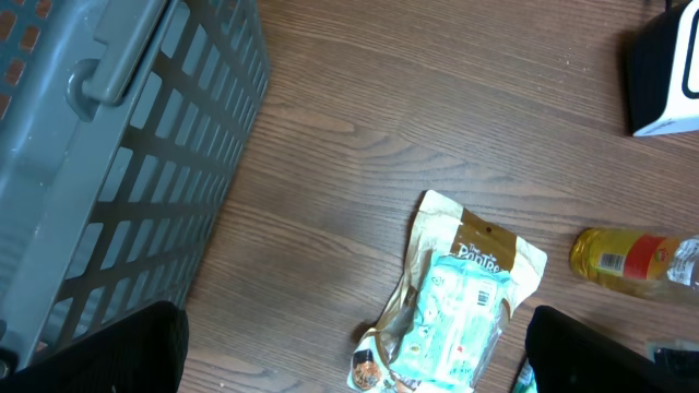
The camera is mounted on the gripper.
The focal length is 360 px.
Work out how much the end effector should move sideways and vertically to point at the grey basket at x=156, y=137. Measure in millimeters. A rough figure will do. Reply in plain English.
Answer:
Approximately 103 mm left and 18 mm up.
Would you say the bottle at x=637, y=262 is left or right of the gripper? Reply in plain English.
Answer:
That's right.
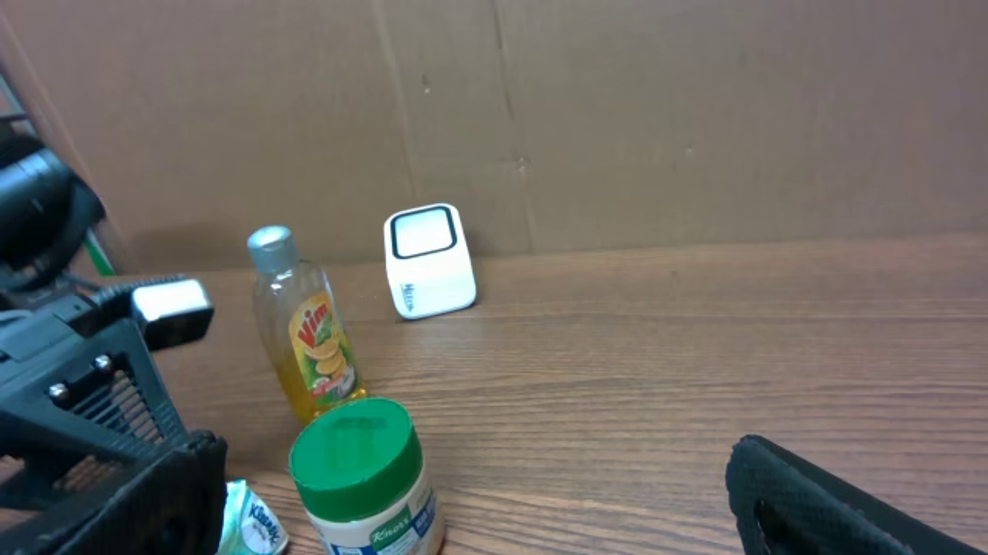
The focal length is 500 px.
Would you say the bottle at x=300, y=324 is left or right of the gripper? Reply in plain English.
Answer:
That's left.
